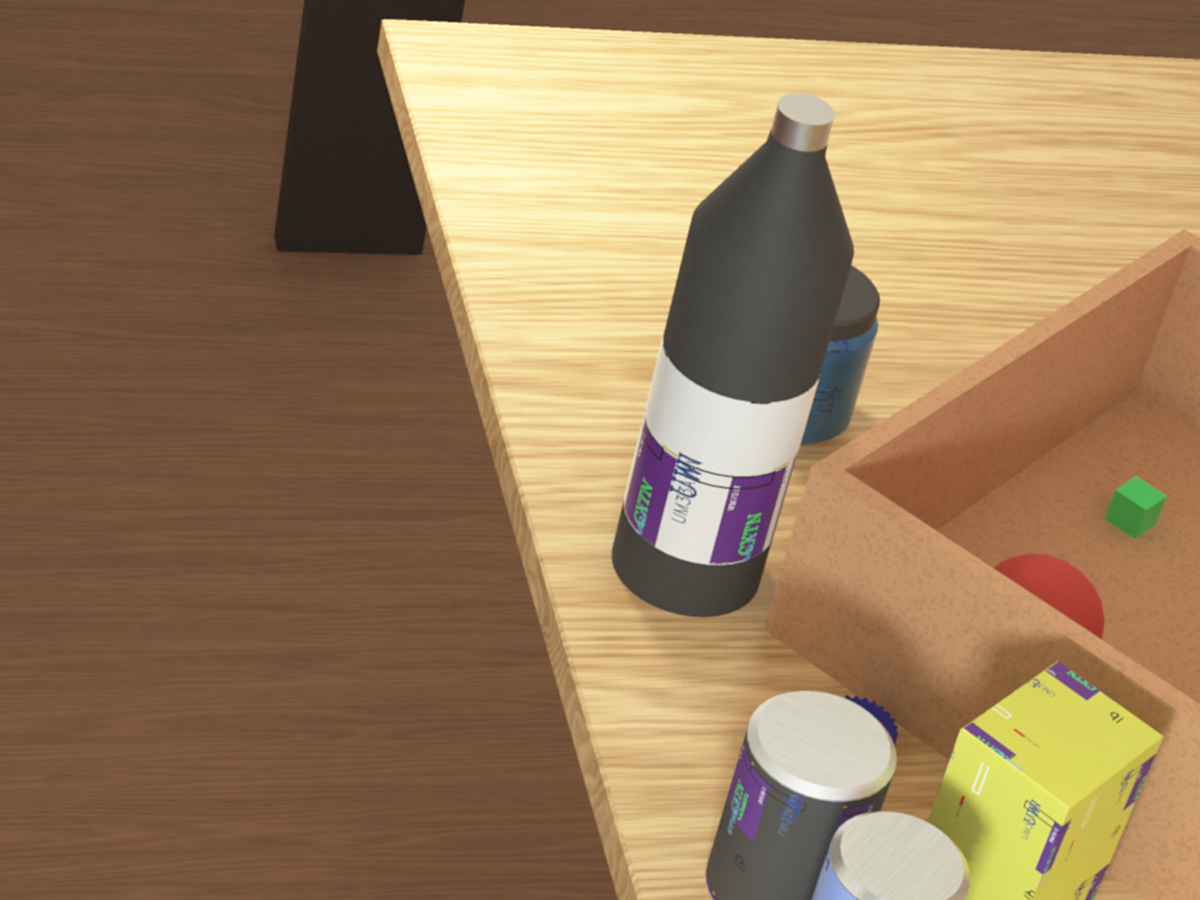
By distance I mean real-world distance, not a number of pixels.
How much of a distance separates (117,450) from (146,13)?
38.03 inches

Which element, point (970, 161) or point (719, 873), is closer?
point (719, 873)

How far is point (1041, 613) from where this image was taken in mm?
1410

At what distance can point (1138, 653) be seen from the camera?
1.584 meters

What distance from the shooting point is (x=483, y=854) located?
8.763ft

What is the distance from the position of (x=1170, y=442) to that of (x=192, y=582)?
1.405 m

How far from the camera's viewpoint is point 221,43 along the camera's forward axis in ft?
12.363

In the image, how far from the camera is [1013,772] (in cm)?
129.9

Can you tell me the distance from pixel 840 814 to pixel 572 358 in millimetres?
492

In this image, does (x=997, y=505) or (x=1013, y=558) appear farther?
(x=997, y=505)

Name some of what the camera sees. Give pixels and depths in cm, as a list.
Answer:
- can (796, 794): 129.7 cm
- bottle (736, 373): 143.8 cm

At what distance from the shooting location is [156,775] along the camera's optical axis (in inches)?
105.31

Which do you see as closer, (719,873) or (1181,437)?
(719,873)

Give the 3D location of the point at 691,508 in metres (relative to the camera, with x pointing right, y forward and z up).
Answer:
(0.050, 1.497, -0.032)

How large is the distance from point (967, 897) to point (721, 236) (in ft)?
1.172

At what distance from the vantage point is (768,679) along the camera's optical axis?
1.514 meters

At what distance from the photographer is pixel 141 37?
3743mm

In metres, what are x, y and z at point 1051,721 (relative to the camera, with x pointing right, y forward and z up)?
(0.220, 1.328, -0.132)
